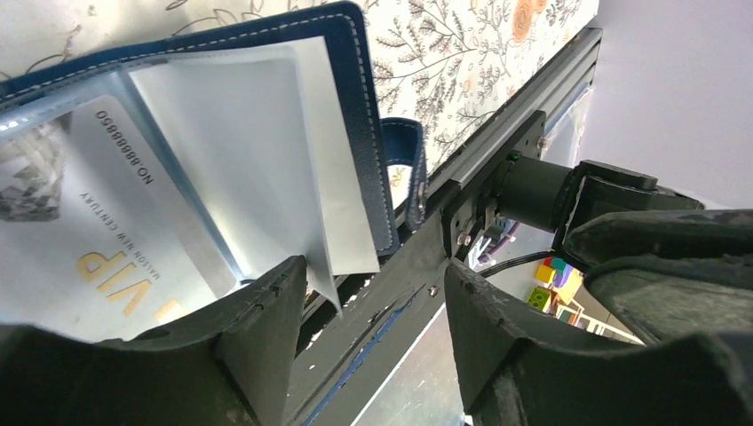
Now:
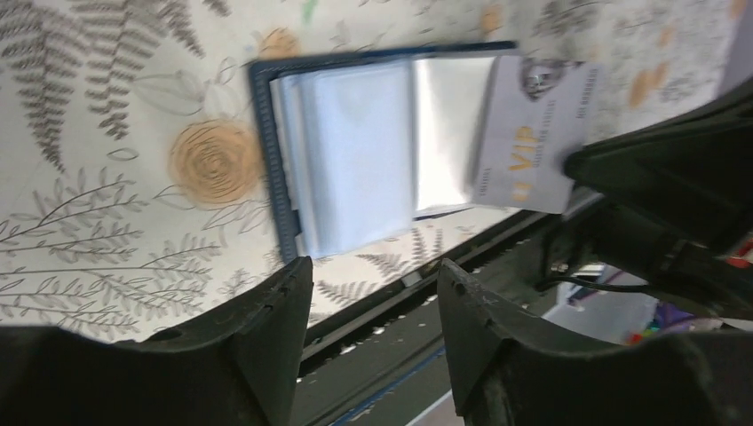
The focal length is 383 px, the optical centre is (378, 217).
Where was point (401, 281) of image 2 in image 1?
hidden
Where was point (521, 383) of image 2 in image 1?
on the gripper
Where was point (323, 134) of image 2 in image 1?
out of view
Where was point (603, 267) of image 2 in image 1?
[509, 218]
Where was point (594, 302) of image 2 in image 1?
[506, 247]
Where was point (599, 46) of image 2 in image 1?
out of view
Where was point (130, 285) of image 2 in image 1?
out of view
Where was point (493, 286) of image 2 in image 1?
[392, 287]
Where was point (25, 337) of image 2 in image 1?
on the gripper
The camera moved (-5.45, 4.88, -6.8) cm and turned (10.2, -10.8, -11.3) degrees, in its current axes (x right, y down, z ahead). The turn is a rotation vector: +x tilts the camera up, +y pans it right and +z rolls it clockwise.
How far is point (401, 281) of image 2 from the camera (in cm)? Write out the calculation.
Match in image 1: hidden, so can't triangulate
Estimated depth ≈ 27.2 cm
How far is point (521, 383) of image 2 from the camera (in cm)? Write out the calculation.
Match in image 1: it moves with the camera, so can't triangulate
Estimated depth ≈ 6.1 cm
